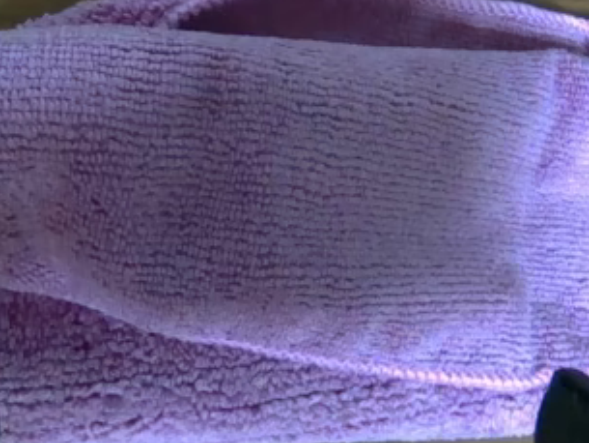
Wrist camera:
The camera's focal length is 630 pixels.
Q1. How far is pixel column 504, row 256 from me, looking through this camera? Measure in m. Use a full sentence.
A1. In this image, the depth of pixel column 504, row 256 is roughly 0.158m.

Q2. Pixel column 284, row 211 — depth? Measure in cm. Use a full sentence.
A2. The estimated depth of pixel column 284, row 211 from the camera is 13.1cm.

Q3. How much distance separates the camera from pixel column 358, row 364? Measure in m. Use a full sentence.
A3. The camera is separated from pixel column 358, row 364 by 0.142m.

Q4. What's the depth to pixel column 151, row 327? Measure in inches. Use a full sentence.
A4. From where the picture was taken, pixel column 151, row 327 is about 5.0in away.

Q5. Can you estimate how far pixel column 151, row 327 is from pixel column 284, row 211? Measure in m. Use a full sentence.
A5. The actual distance between pixel column 284, row 211 and pixel column 151, row 327 is close to 0.036m.

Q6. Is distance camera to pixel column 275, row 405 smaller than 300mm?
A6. Yep.

